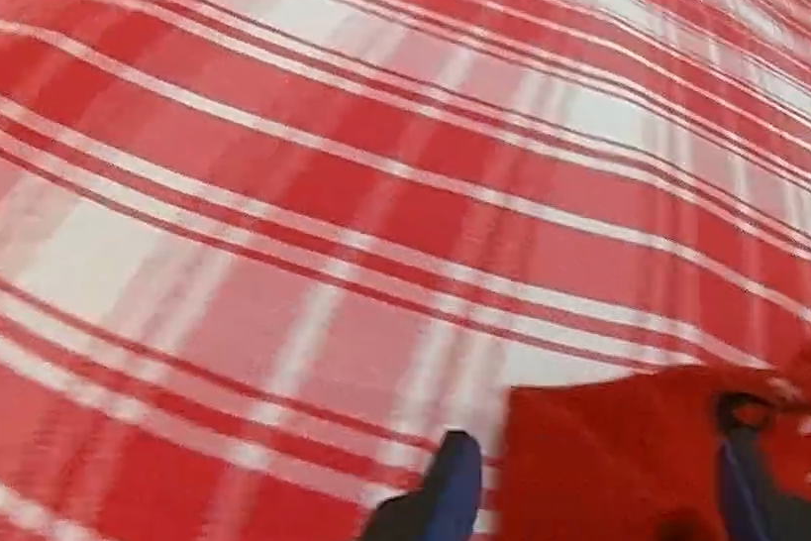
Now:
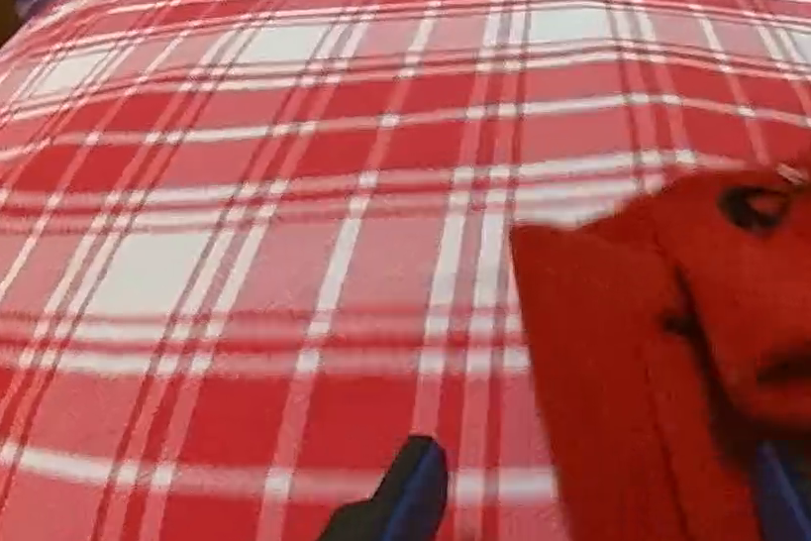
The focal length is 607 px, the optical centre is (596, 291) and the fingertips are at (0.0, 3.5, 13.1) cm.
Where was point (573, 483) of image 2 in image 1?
out of view
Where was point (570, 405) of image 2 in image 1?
out of view
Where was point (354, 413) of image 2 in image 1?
[291, 535]
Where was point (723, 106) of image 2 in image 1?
[734, 275]
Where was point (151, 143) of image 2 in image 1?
[135, 84]
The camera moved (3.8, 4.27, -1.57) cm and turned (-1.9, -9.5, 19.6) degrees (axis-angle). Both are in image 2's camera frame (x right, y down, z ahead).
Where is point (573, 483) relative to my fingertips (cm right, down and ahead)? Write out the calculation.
Same point in image 1: out of view, so can't triangulate
Estimated depth ≈ 14.7 cm
Right of the camera ≈ -0.6 cm
Down from the camera ≈ 4.8 cm
From the fingertips = (right, down, depth) − fingertips = (-0.6, 4.8, 14.7) − (0.0, 3.5, 13.1) = (-0.6, 1.3, 1.6) cm
Between the fingers? maybe
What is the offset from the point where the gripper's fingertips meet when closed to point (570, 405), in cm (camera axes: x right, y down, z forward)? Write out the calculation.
Same point in image 1: out of view, so can't triangulate
Estimated depth ≈ 15.6 cm
Right of the camera = (x − centre x) × depth ÷ focal length = (570 − 596) × 15.6 ÷ 607 = -0.7 cm
Down from the camera = (y − centre y) × depth ÷ focal length = (405 − 291) × 15.6 ÷ 607 = 2.9 cm
From the fingertips = (right, down, depth) − fingertips = (-0.7, 2.9, 15.6) − (0.0, 3.5, 13.1) = (-0.7, -0.6, 2.5) cm
Between the fingers? no
